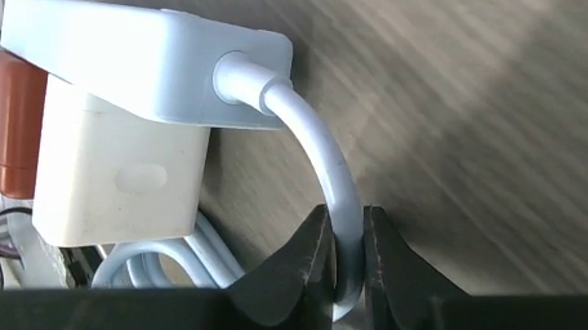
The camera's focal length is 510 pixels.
- Relative to the gripper, which way, left or right in the camera view, is the strip at (125, 58)'s sideways misalignment?
- Left.
- Sliding the strip at (125, 58) straight sideways out of the frame, which way is the longer trip, right or left?
- Right.
- If objects in the photo were listed from top to bottom, which of the strip at (125, 58) or the white plug at (119, 174) would come later?
- The white plug.
- If the image were displayed upside down on a monitor, which of the white plug at (119, 174) or the strip at (125, 58) would a viewer see further up the screen?
- The white plug.
- Suppose the image were accidentally flipped left-to-right. On which side of centre would the white plug at (119, 174) then be, left or right?
- Right.
